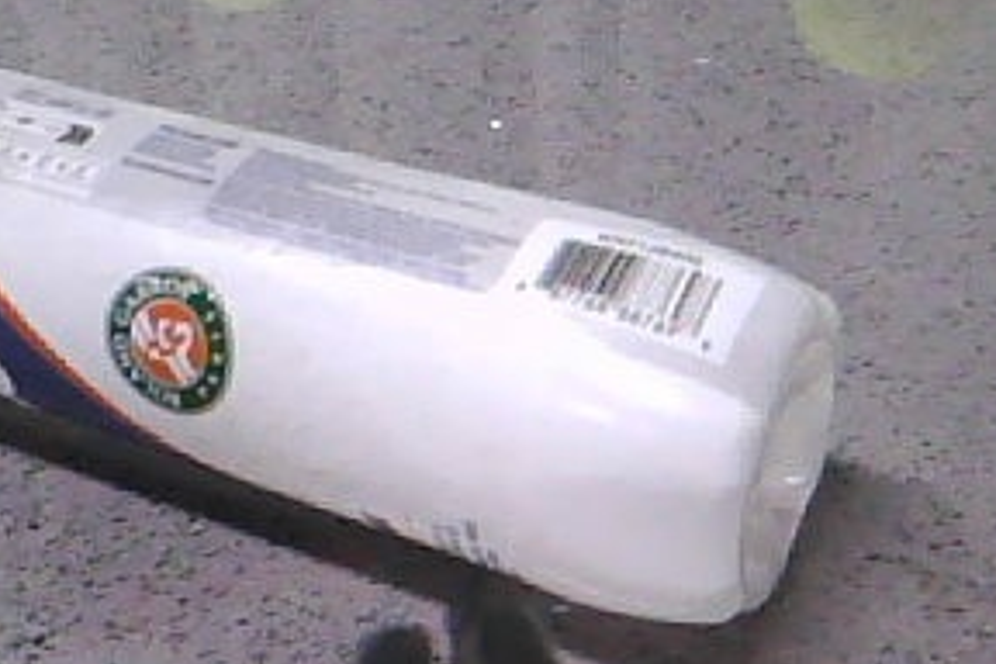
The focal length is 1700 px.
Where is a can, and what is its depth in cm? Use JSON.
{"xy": [551, 389], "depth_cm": 30.2}
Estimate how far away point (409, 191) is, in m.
0.331
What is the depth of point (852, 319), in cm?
41.4
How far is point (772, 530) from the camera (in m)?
0.314
